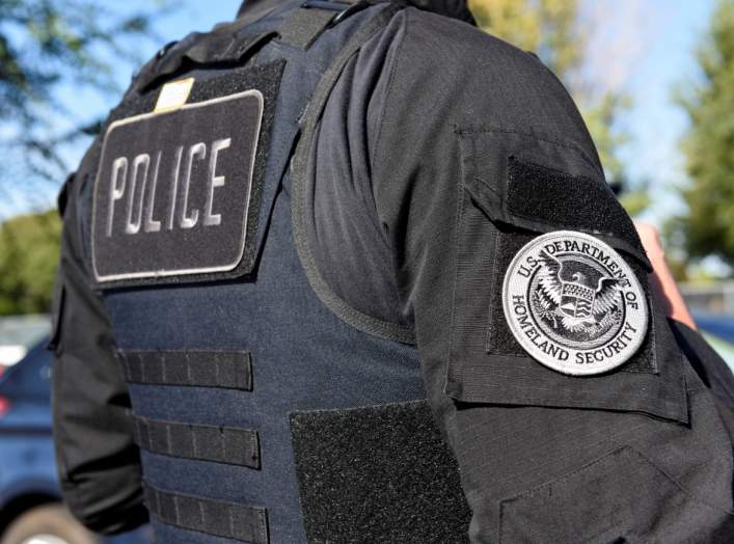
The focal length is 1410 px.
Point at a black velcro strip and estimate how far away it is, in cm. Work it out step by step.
Location: (566, 201)
Opposite edges: (508, 179), (636, 232)
Size in the image = √((636 - 508)² + (232 - 179)²) = 139 px
Real size ≈ 8.5 cm
Distance from the camera = focal length × real size / size in the image = 1410 × 8.5 / 139 = 86.2 cm
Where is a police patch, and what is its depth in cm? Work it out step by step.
Location: (177, 191)
Opposite edges: (104, 284), (253, 89)
Size in the image = √((253 - 104)² + (284 - 89)²) = 245 px
Real size ≈ 18.2 cm
Distance from the camera = focal length × real size / size in the image = 1410 × 18.2 / 245 = 104.7 cm
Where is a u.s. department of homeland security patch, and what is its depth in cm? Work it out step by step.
Location: (574, 303)
Opposite edges: (518, 251), (629, 357)
Size in the image = √((629 - 518)² + (357 - 251)²) = 153 px
Real size ≈ 9.1 cm
Distance from the camera = focal length × real size / size in the image = 1410 × 9.1 / 153 = 83.9 cm
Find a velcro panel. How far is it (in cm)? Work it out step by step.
Location: (378, 476)
Opposite edges: (293, 444), (469, 513)
Size in the image = √((469 - 293)² + (513 - 444)²) = 189 px
Real size ≈ 12.5 cm
Distance from the camera = focal length × real size / size in the image = 1410 × 12.5 / 189 = 93.3 cm
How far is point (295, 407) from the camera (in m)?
0.955
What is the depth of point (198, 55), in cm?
108.8
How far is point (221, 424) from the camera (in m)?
1.014
